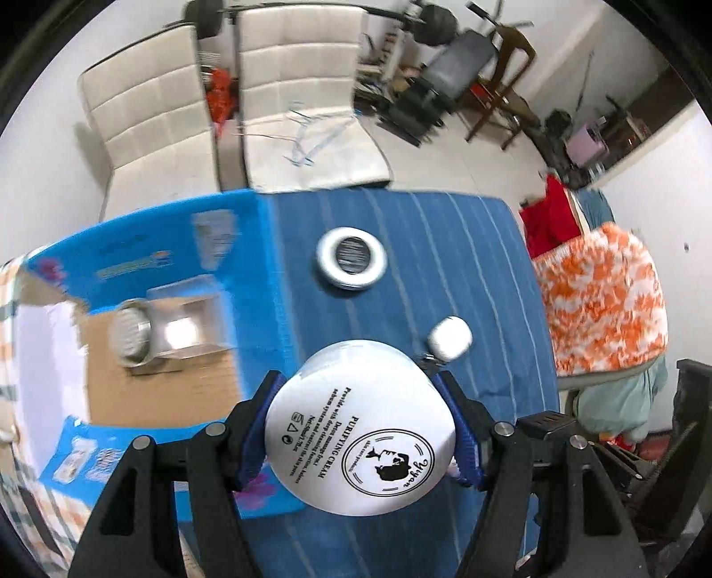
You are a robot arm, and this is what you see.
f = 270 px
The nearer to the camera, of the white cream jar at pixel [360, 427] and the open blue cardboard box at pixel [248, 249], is the white cream jar.
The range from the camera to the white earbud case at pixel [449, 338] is 30.1 centimetres.
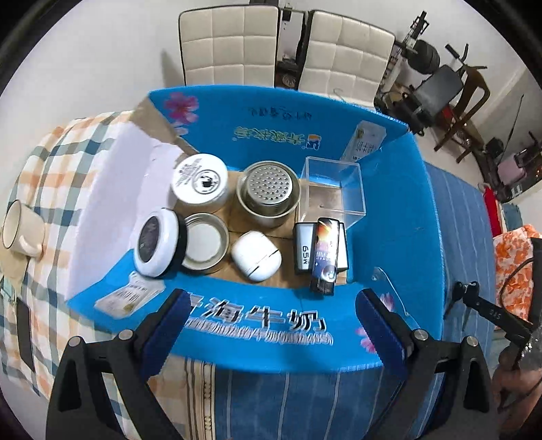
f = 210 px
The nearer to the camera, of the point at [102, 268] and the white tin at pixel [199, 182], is the point at [102, 268].
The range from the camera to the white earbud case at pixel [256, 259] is 21.4 centimetres.
